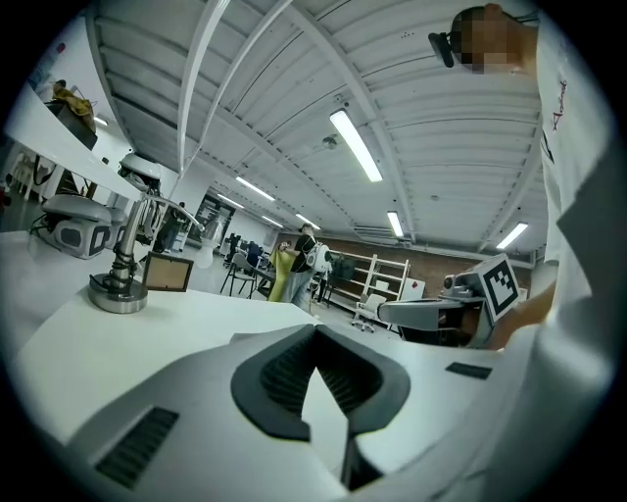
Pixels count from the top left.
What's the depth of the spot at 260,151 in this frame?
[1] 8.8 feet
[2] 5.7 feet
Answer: [1] 8.8 feet
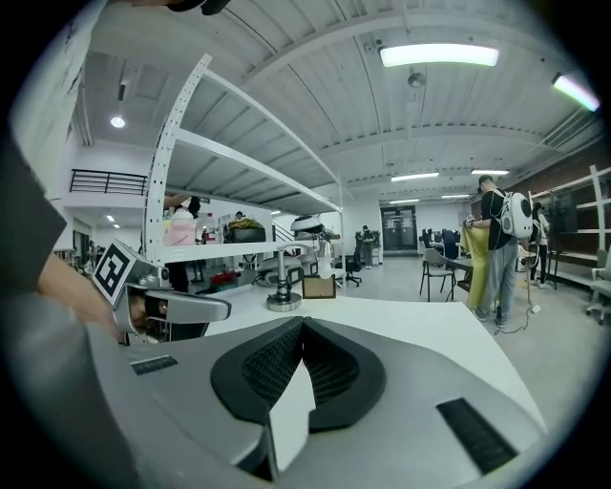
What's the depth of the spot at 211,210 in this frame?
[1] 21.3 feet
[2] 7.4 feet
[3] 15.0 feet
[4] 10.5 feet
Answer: [3] 15.0 feet
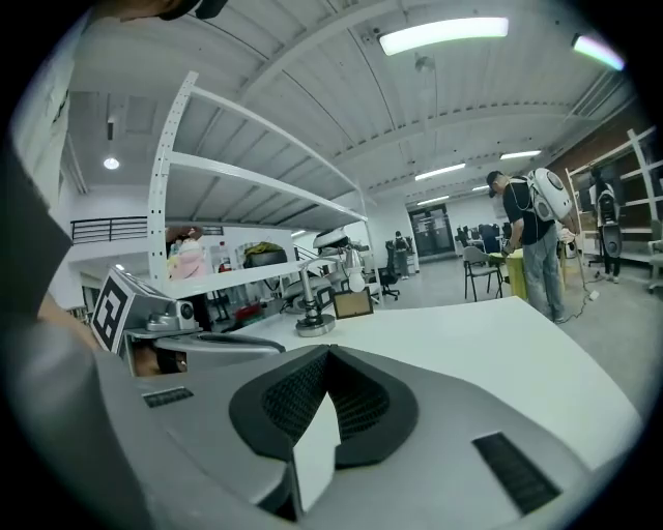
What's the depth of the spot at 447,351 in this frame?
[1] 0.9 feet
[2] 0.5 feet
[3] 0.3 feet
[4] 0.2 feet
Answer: [1] 0.9 feet
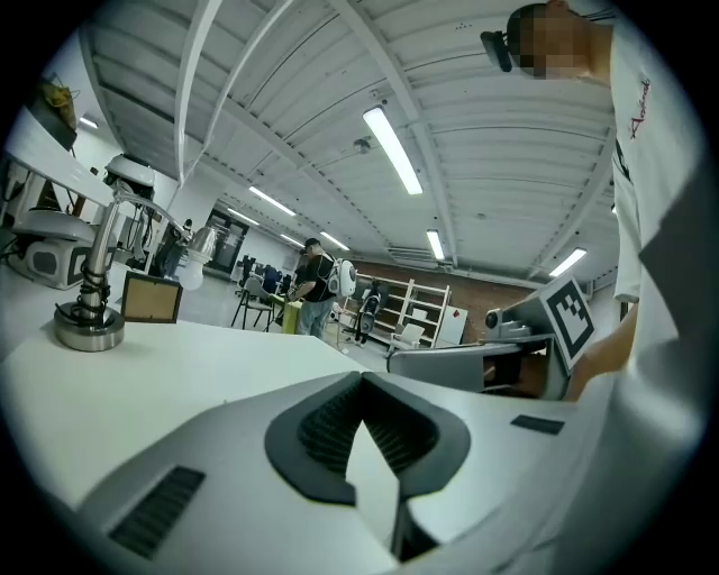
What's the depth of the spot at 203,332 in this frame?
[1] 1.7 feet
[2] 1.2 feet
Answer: [2] 1.2 feet
